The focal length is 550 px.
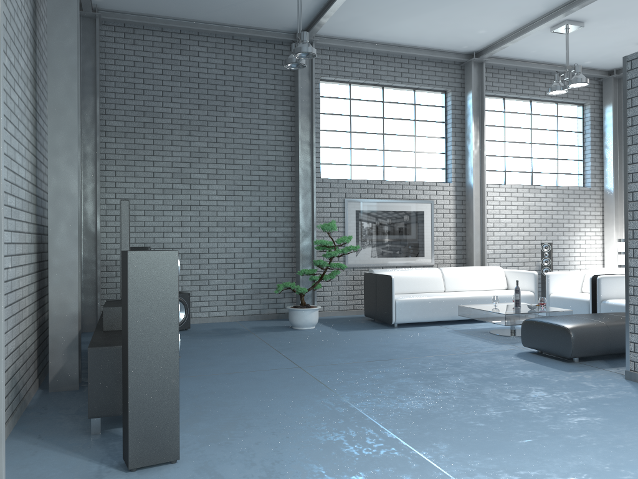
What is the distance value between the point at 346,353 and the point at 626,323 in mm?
2423

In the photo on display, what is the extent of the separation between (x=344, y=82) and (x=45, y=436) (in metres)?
6.56

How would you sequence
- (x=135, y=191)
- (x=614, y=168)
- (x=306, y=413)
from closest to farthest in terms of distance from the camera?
(x=306, y=413)
(x=135, y=191)
(x=614, y=168)

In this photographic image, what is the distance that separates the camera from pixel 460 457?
2757 millimetres

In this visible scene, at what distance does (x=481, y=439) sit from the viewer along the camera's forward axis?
9.87 feet

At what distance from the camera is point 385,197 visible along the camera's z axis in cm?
837

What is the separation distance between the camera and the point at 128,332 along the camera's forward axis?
102 inches

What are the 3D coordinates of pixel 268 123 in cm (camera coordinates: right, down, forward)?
(-71, -164, 779)

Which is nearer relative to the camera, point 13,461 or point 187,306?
point 13,461

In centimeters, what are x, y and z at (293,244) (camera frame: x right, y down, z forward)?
(-36, 7, 789)

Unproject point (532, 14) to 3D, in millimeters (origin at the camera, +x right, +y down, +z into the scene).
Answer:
(2761, -2906, 7148)

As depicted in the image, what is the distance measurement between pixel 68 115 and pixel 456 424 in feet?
11.3

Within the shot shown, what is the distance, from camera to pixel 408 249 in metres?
8.47

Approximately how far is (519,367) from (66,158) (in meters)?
4.00

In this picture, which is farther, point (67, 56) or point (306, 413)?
point (67, 56)

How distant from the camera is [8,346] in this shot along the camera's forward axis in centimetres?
317

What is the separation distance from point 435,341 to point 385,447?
3202 mm

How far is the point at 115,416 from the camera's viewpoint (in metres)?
3.46

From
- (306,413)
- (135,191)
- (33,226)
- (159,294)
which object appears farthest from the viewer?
(135,191)

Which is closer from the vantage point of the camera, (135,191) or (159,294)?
(159,294)

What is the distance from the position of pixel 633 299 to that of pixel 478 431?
6.44 ft

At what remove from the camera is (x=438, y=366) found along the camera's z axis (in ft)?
15.7

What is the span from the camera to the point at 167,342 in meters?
2.69
